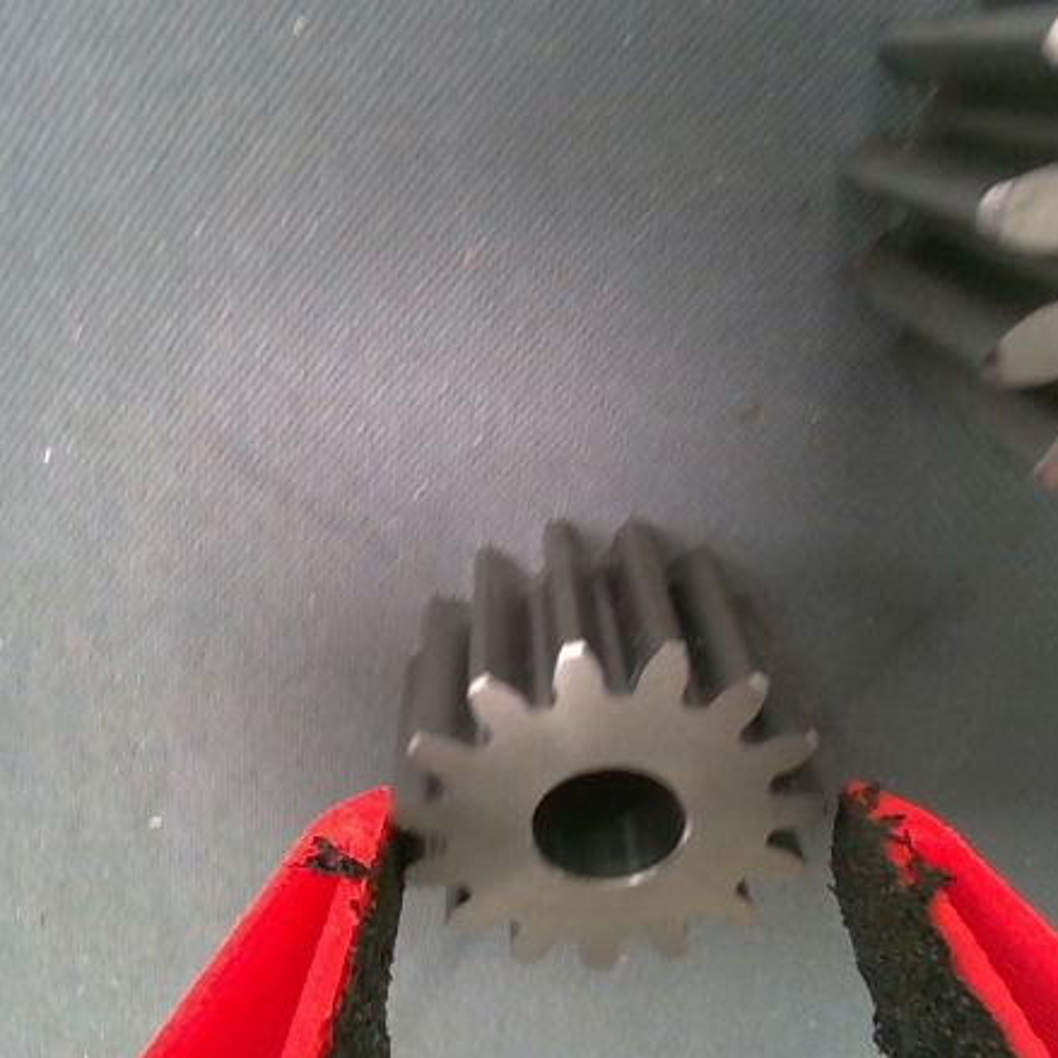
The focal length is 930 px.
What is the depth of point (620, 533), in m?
0.098
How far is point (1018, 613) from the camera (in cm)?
10.7
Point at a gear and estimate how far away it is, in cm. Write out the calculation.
Position in the image: (598, 794)
Edge pixels: (609, 553), (609, 965)
Size in the image = 965 - 553 = 412 px
Actual size ≈ 4.2 cm
Distance from the camera = focal length × actual size / size in the image = 930 × 4.2 / 412 = 9.5 cm
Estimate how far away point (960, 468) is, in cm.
9.8
